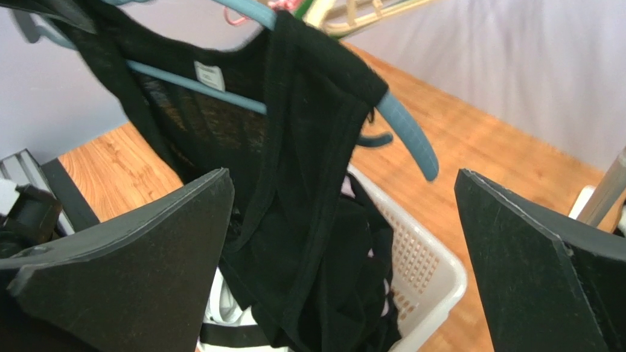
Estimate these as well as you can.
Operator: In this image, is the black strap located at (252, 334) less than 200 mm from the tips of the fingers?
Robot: No.
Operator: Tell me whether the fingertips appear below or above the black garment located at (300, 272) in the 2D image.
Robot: Above.
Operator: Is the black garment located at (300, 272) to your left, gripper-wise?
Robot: Yes.
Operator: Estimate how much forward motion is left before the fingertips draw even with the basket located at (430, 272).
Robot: About 105 mm.
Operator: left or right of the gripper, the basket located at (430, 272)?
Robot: Right.
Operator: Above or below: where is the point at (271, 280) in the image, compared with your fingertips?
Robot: Below.
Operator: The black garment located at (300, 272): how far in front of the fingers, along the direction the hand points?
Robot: About 24 mm.
